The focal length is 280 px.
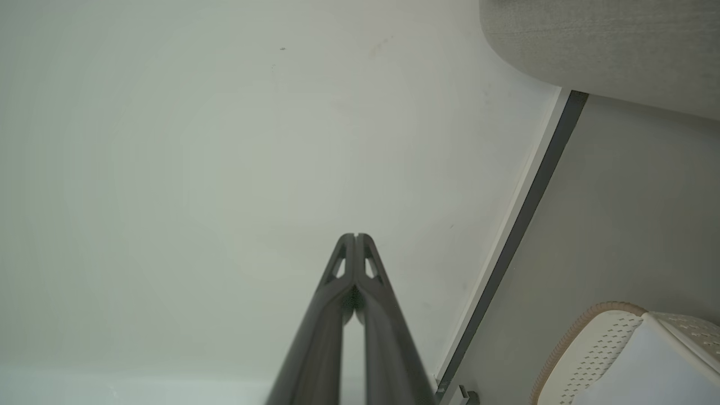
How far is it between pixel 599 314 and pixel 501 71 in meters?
0.437

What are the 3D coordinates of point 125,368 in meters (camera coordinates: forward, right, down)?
(0.875, -0.775, 0.481)

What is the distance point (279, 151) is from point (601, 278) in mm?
659

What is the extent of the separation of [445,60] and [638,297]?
0.515m

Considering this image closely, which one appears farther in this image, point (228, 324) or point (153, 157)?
point (228, 324)

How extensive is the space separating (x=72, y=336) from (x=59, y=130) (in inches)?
25.83

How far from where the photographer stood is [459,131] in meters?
0.558

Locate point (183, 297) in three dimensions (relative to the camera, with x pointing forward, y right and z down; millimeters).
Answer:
(730, -471, 198)

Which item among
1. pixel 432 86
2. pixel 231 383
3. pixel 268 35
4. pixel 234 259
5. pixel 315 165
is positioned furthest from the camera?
pixel 231 383

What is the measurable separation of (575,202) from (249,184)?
0.682m

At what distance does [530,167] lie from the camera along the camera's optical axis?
0.603 meters

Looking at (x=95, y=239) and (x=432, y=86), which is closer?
(x=432, y=86)

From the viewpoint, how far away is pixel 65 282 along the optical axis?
2.199 feet

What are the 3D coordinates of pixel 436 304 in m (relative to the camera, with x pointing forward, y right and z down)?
(0.821, 0.232, 0.239)

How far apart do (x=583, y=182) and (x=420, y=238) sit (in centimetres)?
35.4

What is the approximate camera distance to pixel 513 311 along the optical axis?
2.374 ft

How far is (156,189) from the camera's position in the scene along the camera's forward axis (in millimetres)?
572

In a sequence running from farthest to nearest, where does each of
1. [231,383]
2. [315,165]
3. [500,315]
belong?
[231,383], [500,315], [315,165]

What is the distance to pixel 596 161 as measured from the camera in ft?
1.679

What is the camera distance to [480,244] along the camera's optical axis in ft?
2.345

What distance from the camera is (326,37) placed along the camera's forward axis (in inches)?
18.04

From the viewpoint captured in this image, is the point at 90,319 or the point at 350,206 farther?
the point at 90,319

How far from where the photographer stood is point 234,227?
63.5 cm
